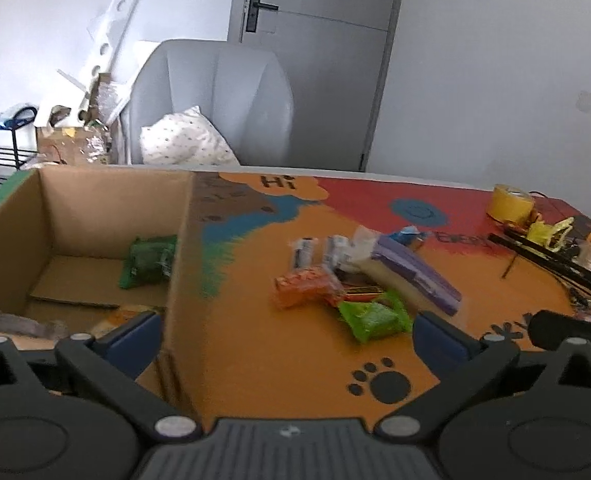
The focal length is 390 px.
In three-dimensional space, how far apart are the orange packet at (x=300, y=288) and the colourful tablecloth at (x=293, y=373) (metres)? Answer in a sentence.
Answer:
Between the orange packet at (x=300, y=288) and the colourful tablecloth at (x=293, y=373), the distance is 0.083 m.
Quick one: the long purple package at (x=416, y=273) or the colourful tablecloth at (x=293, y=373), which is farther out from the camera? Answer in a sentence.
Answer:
As for the colourful tablecloth at (x=293, y=373) and the long purple package at (x=416, y=273), the farther away is the long purple package.
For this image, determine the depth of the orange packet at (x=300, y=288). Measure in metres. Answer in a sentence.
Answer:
The z-distance from the camera to the orange packet at (x=300, y=288) is 0.346 m.
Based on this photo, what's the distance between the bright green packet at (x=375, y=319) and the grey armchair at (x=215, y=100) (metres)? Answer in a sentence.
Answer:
The distance separating the bright green packet at (x=375, y=319) and the grey armchair at (x=215, y=100) is roughly 0.965 m.
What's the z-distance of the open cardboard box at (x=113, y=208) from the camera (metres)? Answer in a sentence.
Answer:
The distance between the lens and the open cardboard box at (x=113, y=208) is 0.329 m.
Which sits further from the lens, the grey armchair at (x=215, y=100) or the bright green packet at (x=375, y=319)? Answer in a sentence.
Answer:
Measured from the camera, the farther of the bright green packet at (x=375, y=319) and the grey armchair at (x=215, y=100) is the grey armchair.
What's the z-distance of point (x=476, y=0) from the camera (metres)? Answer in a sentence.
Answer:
From the lens, point (x=476, y=0) is about 1.147 m away.
